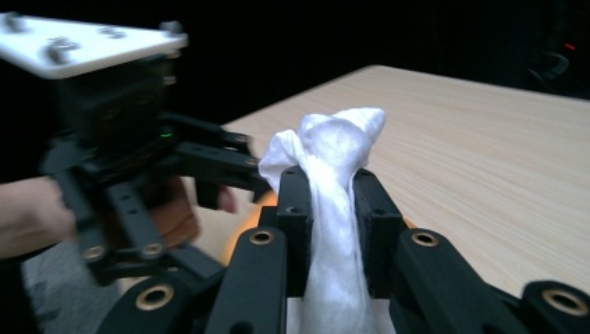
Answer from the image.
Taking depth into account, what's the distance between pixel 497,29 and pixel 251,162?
Roughly 65.7 inches.
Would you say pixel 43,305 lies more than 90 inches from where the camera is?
No.
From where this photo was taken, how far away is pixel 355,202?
Roughly 3.5 inches.
